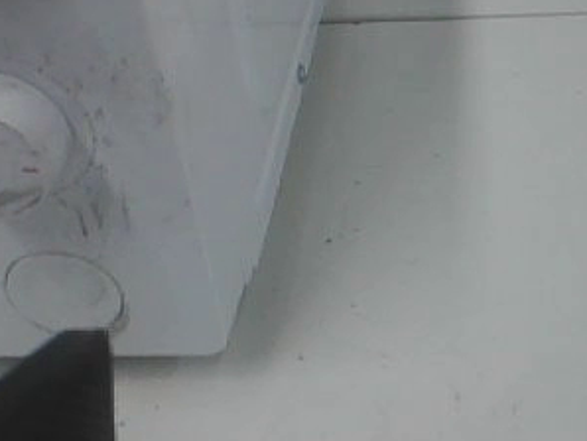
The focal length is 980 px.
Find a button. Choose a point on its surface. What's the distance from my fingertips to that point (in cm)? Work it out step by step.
Where the fingertips would meet: pixel (399, 396), depth ~ 12.0 cm
Button: pixel (62, 292), depth ~ 30.2 cm
Ahead = object depth - fingertip depth = 30.2 - 12.0 = 18.2 cm
Right of the fingertips ~ -10.3 cm
Down from the fingertips ~ 1.5 cm
Straight-line distance = sqrt(ahead**2 + right**2 + down**2) = sqrt(18.2**2 + (-10.3)**2 + 1.5**2) = 21.0 cm
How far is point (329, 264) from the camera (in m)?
0.37
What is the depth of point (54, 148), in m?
0.26
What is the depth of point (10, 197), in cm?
25.8
